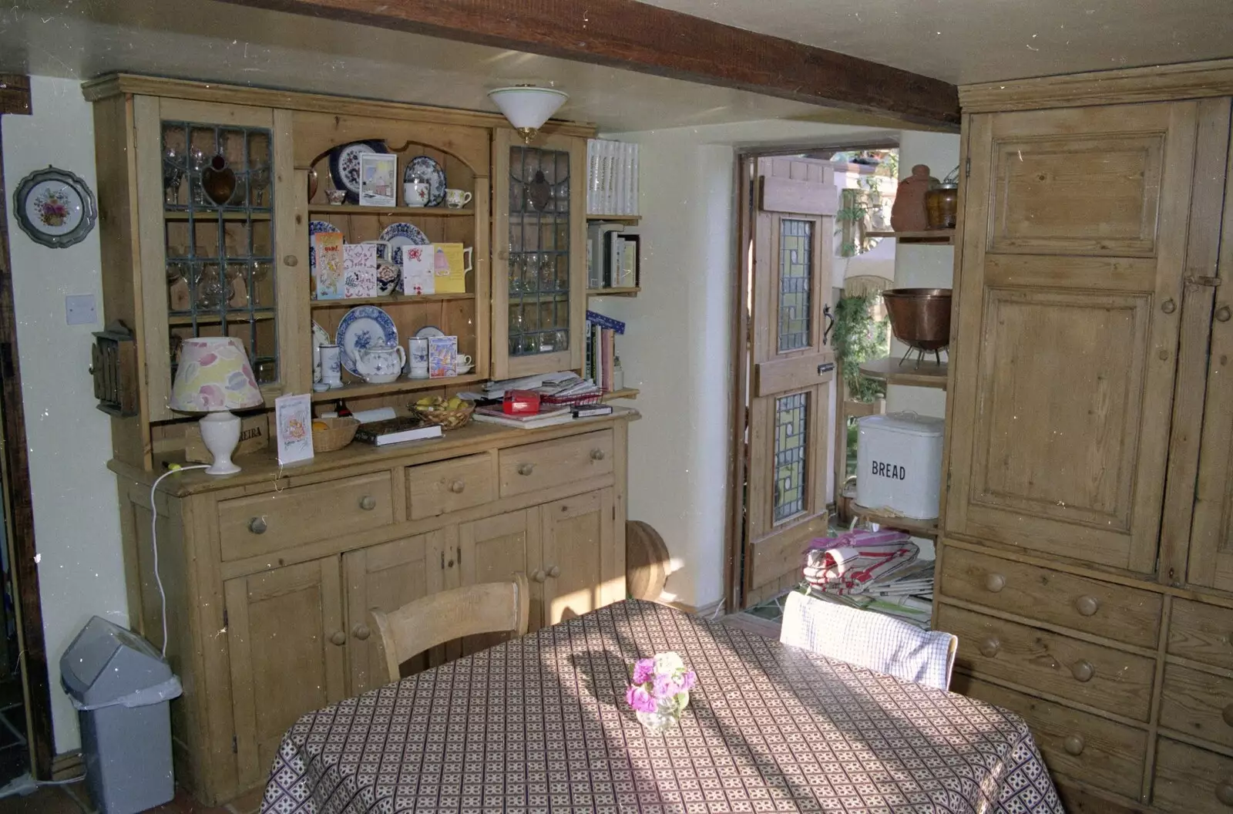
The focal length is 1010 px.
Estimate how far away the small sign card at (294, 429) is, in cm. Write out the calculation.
Endpoints: (292, 394), (295, 462)
Real span ~ 19.9 cm
Span in the image = sqrt((295 - 292)**2 + (462 - 394)**2) = 68 px
Distance = focal length * real span / span in the image = 1010 * 19.9 / 68 = 295.6 cm
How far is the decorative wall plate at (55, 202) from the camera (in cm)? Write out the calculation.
Endpoints: (13, 208), (97, 208)
Real span ~ 23.4 cm
Span in the image = 97 - 13 = 84 px
Distance = focal length * real span / span in the image = 1010 * 23.4 / 84 = 281.4 cm
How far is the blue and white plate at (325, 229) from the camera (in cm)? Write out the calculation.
Endpoints: (310, 220), (310, 273)
Real span ~ 17.0 cm
Span in the image = 273 - 220 = 53 px
Distance = focal length * real span / span in the image = 1010 * 17.0 / 53 = 324.0 cm
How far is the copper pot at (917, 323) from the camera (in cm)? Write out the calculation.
Endpoints: (882, 297), (951, 297)
Real span ~ 19.9 cm
Span in the image = 951 - 882 = 69 px
Distance = focal length * real span / span in the image = 1010 * 19.9 / 69 = 291.3 cm
